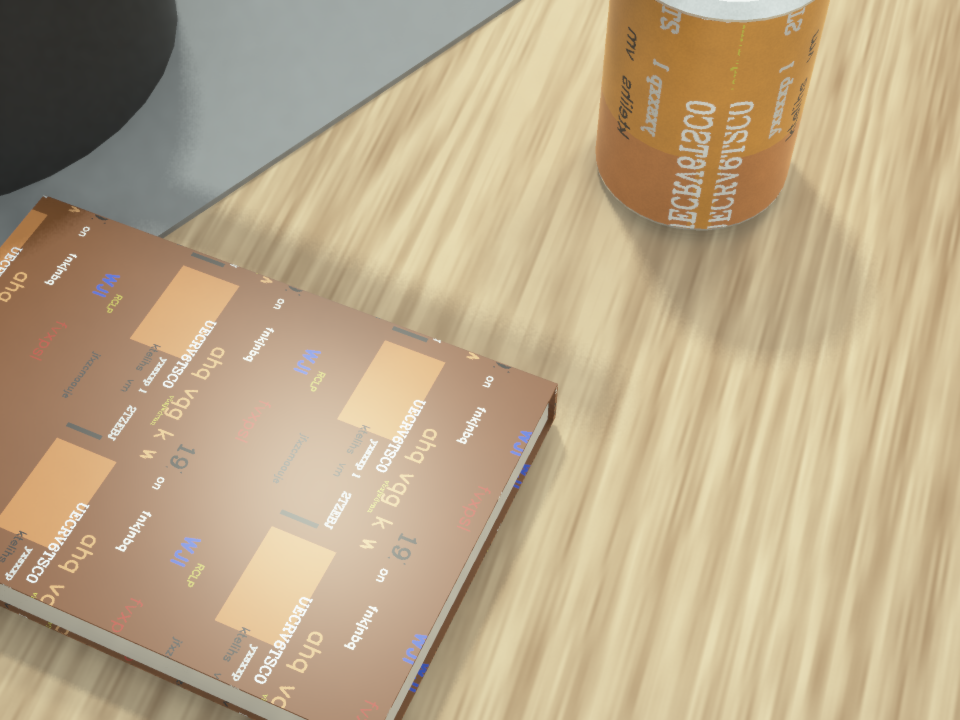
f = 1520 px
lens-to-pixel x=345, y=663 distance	440 millimetres.
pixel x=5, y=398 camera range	494 millimetres.
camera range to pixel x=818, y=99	610 millimetres.
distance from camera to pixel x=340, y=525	467 millimetres.
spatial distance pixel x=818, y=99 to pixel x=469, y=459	234 millimetres.
